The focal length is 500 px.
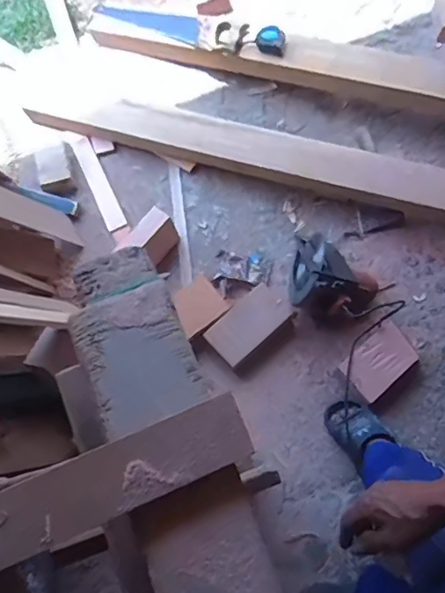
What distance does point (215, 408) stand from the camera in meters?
0.582

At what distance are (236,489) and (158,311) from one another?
24.6 cm

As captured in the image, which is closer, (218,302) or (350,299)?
(350,299)

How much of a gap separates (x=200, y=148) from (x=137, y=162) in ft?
0.632

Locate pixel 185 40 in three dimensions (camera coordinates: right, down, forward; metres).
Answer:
(-0.105, -0.754, 1.590)

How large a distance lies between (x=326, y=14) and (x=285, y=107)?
0.381 meters

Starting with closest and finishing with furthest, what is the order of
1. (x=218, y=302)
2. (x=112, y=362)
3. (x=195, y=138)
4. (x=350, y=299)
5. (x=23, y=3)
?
(x=112, y=362) < (x=350, y=299) < (x=218, y=302) < (x=195, y=138) < (x=23, y=3)

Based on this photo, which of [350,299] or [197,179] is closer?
[350,299]

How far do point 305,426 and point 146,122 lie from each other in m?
0.981

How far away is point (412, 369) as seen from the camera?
128.5 cm

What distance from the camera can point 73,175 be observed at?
1.524 meters

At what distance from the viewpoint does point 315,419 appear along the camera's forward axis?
4.184ft

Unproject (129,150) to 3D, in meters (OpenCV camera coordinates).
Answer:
(-0.270, -0.427, 1.561)

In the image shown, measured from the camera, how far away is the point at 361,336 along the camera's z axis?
4.323ft

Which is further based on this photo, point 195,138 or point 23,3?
point 23,3

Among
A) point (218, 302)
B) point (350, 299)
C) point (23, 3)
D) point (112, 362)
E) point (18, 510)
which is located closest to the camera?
point (18, 510)

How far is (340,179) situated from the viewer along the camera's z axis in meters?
1.434

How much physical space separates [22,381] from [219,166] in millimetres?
785

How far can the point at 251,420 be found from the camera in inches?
49.86

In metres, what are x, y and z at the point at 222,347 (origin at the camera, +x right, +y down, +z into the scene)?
(0.001, 0.135, 1.294)

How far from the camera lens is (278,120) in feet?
5.268

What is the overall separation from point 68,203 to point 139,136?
287mm

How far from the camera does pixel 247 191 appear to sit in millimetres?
1491
